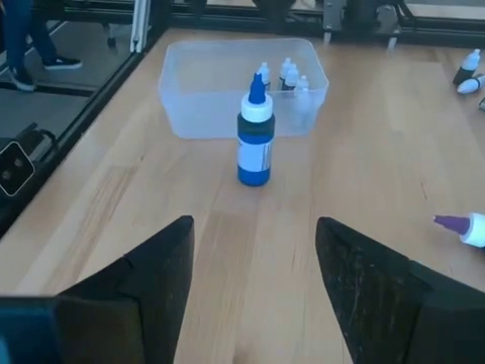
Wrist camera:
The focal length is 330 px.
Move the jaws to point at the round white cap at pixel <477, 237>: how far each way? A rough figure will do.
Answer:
Right 20 centimeters, down 8 centimeters.
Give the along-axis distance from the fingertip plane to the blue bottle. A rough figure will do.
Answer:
19 centimeters.
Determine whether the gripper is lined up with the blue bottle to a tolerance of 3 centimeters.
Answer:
Yes.
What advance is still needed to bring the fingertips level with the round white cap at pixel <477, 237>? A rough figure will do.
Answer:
14 centimeters.
